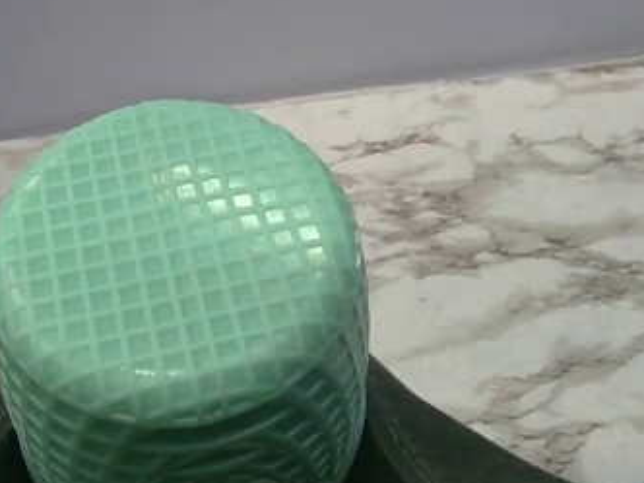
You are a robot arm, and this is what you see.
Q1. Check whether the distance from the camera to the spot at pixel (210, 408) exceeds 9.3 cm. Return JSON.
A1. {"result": false}

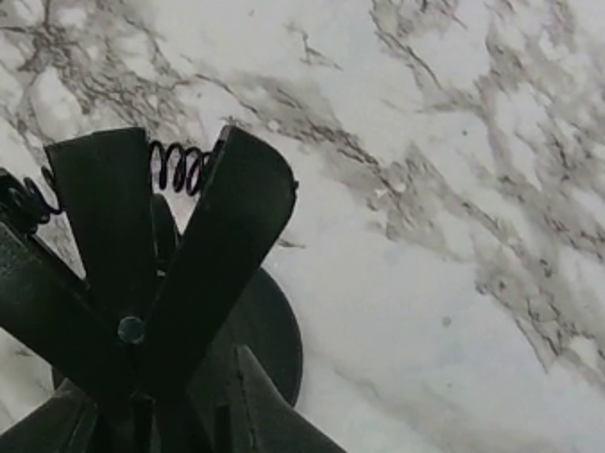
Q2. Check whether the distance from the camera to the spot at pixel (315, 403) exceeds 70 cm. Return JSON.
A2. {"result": false}

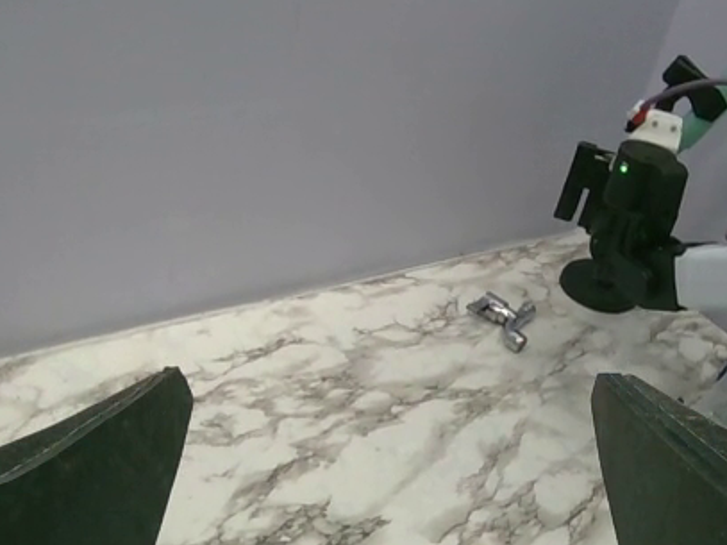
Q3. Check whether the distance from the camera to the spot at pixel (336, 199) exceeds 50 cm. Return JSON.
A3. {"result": true}

